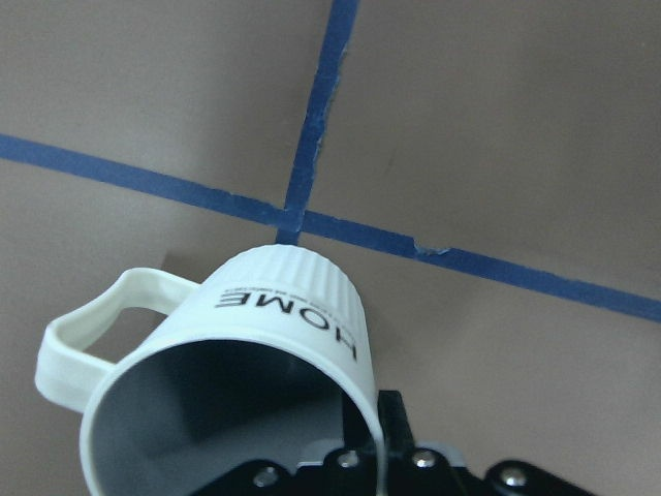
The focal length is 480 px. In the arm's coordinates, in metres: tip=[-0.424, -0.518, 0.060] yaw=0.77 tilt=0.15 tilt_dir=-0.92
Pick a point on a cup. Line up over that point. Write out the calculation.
Cup: pixel (168, 400)
Going straight down, the gripper lands at: (362, 339)
Error right in the picture ≈ -0.071 m
Error up in the picture ≈ 0.003 m
Picture right, in the arm's axes = (cos(yaw), sin(yaw)) = (cos(0.77), sin(0.77)) = (0.718, 0.696)
Picture up, in the arm's axes = (-sin(yaw), cos(yaw)) = (-0.696, 0.718)
Move = error right × picture right + error up × picture up = -0.071 × (0.718, 0.696) + 0.003 × (-0.696, 0.718) = (-0.053, -0.047) m
Goal = tip + move = (-0.424, -0.518) + (-0.053, -0.047) = (-0.477, -0.565) m
Distance to move = √((-0.053)² + (-0.047)²) = 0.071 m
Lined up before the move (within 0.02 m)? 0.071 ≥ 0.02, so no
